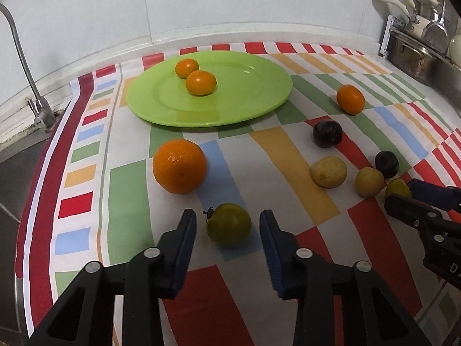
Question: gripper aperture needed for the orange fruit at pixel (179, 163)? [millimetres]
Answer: roughly 39 mm

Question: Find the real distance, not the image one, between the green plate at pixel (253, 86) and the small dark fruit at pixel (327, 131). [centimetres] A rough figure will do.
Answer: ~12 cm

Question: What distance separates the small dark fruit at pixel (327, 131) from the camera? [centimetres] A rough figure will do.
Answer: Roughly 17 cm from the viewpoint.

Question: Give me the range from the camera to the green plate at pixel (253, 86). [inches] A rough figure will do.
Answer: The camera is 10 in from the green plate at pixel (253, 86).

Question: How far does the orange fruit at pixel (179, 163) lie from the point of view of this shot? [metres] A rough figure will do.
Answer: That's 0.13 m.

